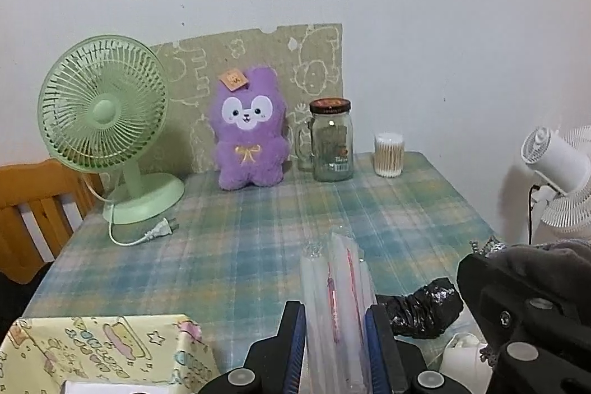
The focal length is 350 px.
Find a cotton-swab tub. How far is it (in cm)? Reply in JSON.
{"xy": [389, 156], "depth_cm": 60.8}
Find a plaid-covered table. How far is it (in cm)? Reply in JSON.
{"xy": [243, 235], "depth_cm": 48.7}
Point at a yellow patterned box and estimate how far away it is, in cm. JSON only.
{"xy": [92, 364], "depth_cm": 24.4}
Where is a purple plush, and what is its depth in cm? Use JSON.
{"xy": [249, 137], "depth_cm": 56.8}
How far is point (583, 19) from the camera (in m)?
0.603
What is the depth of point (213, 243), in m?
0.472
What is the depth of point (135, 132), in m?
0.447
